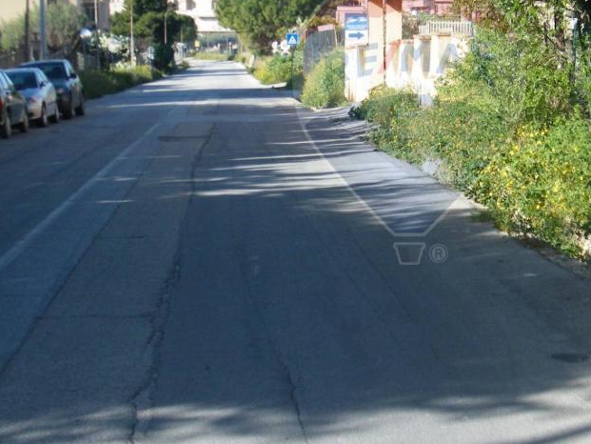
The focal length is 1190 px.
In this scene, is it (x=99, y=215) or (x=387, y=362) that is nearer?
(x=387, y=362)

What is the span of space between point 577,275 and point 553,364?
2.74 meters

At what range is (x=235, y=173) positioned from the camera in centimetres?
1913

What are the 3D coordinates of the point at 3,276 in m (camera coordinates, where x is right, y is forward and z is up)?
(-2.49, 10.51, -0.46)

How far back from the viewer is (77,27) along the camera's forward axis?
6809 cm

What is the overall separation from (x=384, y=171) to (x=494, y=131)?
15.4 ft

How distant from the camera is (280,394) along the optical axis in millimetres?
6903

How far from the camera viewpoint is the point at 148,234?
42.0ft

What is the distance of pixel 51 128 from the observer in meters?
32.1

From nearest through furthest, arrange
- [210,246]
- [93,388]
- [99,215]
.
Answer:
[93,388], [210,246], [99,215]

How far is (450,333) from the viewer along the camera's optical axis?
822 centimetres

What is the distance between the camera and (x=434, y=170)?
58.5ft

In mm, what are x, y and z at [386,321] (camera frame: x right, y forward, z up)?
(659, 8592, -716)

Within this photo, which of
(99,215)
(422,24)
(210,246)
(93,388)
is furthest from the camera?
(422,24)

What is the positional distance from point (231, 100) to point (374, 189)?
30.9 m

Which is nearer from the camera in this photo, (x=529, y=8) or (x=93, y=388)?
(x=93, y=388)

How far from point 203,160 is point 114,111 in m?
20.4

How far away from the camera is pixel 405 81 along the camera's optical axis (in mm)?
30756

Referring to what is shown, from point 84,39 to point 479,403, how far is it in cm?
6902

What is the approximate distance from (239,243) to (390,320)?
3.75 meters

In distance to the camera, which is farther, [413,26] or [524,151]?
[413,26]

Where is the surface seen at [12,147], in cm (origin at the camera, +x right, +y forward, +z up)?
(-583, 2527, 156)

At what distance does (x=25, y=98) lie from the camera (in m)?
30.4
